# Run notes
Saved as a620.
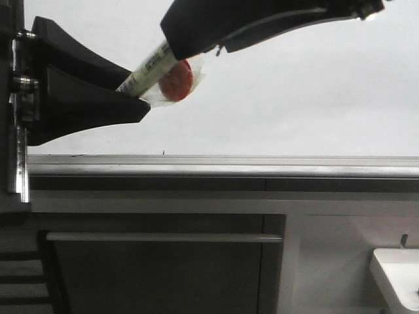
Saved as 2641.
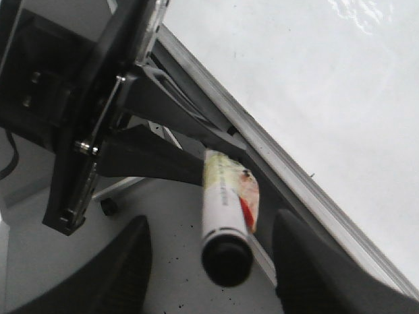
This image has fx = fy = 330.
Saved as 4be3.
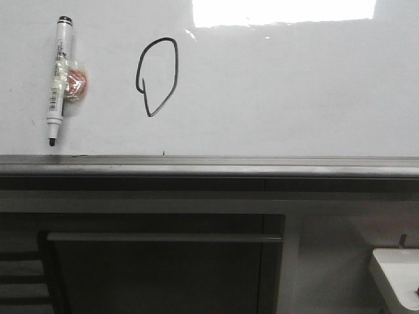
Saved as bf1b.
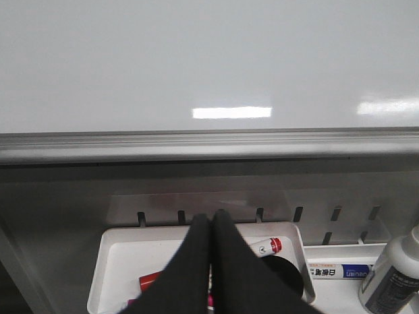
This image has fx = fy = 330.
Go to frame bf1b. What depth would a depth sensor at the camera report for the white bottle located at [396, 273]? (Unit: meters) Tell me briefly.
Looks like 0.301 m.
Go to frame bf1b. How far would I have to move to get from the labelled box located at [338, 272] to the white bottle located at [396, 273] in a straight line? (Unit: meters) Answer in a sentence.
I get 0.079 m.
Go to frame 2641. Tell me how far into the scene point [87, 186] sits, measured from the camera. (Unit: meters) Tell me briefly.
Estimated at 0.196 m.
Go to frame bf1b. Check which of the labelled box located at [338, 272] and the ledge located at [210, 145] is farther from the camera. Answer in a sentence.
The farther one is the labelled box.
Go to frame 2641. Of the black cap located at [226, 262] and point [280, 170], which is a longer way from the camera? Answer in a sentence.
Point [280, 170] lies farther out.
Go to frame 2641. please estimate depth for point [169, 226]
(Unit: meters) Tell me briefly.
Approximately 1.216 m.
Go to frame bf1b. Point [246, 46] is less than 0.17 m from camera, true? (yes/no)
no
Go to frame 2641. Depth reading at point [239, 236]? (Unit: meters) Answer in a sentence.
The depth is 0.096 m.
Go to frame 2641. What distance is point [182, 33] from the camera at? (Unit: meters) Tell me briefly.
Estimated at 0.391 m.
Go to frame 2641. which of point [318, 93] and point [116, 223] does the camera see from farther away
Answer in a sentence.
My answer is point [116, 223].
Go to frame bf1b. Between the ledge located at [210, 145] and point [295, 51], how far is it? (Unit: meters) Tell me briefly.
~0.088 m
